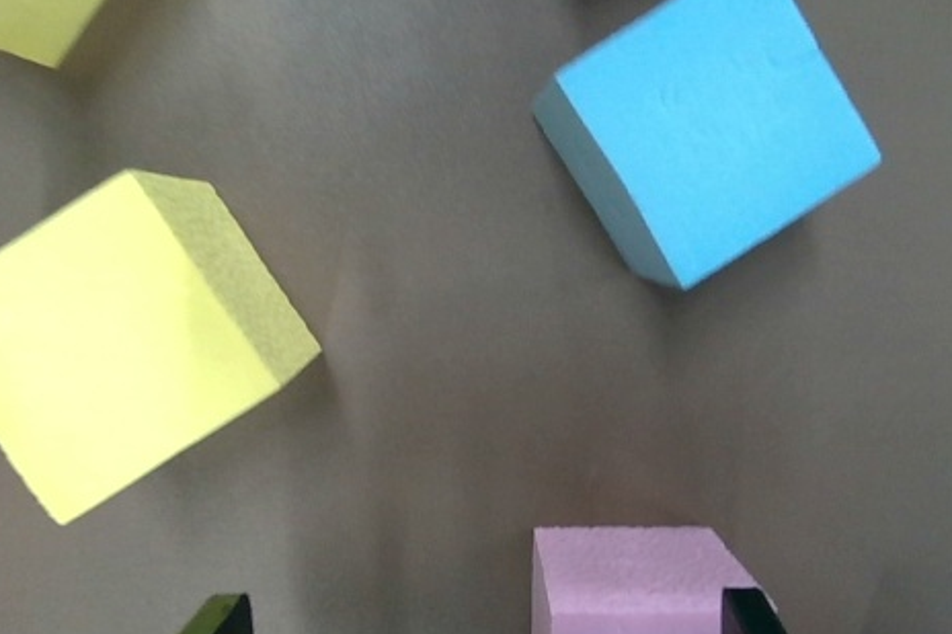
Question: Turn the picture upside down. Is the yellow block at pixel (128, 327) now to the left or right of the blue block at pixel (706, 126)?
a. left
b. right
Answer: b

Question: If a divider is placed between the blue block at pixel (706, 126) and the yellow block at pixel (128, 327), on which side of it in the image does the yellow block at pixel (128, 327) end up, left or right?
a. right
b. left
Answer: b

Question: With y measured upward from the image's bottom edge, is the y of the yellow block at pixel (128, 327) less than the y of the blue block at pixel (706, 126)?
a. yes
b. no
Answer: a

